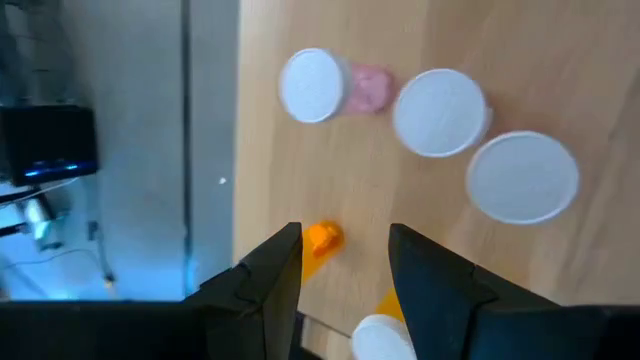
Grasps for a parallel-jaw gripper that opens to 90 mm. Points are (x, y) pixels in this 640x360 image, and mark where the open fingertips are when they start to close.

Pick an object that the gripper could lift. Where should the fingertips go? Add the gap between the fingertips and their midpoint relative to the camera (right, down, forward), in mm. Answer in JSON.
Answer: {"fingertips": [[345, 142], [354, 29]], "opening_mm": 47, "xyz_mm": [12, -41, 140]}

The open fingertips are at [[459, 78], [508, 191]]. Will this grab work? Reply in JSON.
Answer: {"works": false, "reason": "too_narrow"}

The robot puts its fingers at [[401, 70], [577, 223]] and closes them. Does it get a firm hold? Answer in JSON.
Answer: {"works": true}

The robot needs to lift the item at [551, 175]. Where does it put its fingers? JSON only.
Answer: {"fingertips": [[442, 183], [539, 81]]}

